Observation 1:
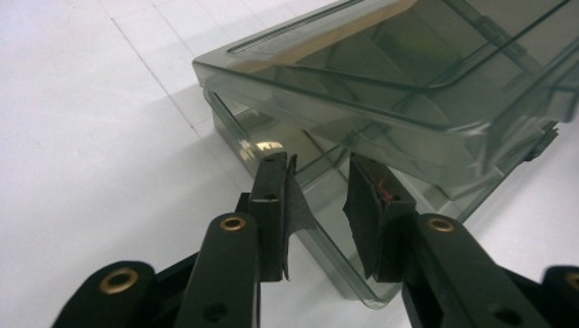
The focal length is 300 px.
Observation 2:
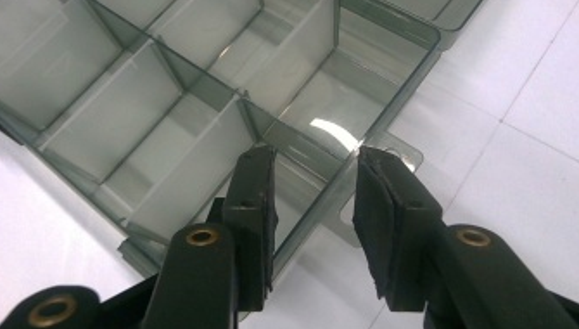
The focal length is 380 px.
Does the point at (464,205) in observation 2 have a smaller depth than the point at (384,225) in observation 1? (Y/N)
N.
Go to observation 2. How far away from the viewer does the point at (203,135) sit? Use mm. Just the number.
137
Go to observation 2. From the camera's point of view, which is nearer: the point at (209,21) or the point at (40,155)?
point at (40,155)
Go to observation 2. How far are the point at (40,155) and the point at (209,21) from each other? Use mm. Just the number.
94
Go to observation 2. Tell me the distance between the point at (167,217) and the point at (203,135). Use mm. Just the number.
38
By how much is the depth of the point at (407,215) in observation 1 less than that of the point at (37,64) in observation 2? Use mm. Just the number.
93
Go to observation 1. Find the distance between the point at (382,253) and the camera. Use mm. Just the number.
79
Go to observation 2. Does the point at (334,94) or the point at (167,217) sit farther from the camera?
point at (334,94)
